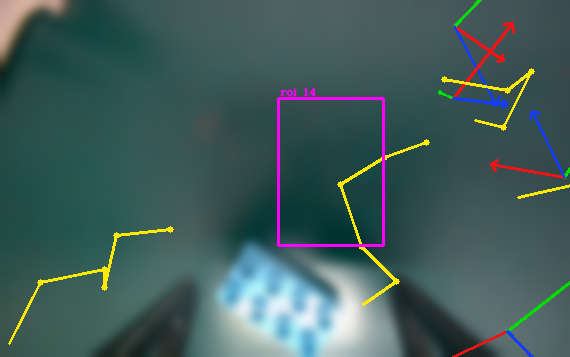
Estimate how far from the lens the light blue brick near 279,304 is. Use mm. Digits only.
105

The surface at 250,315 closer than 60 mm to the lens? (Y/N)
N

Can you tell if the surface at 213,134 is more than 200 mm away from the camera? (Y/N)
N

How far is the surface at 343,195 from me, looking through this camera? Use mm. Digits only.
113

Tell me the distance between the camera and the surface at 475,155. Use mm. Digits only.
110

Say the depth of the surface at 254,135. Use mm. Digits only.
113

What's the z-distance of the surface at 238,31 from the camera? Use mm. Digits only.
111

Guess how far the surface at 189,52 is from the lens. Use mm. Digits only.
112

